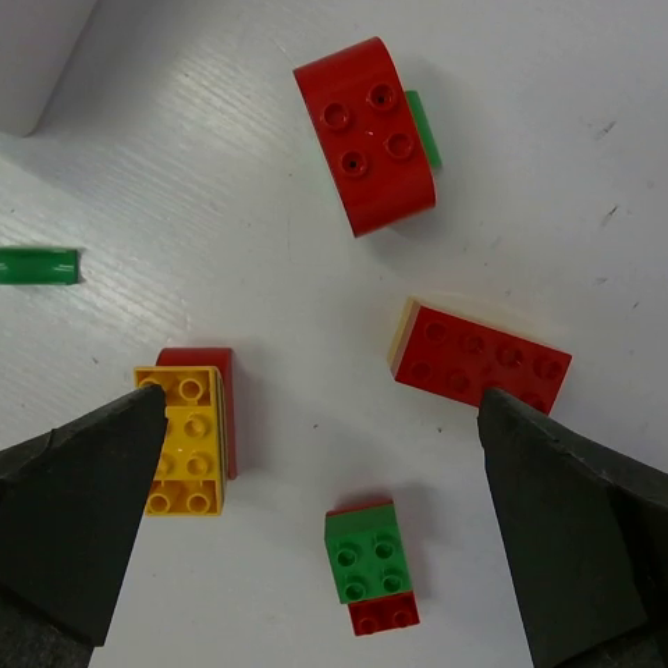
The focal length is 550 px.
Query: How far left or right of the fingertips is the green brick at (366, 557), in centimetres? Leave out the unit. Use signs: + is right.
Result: 1.7
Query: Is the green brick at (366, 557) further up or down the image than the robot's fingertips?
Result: down
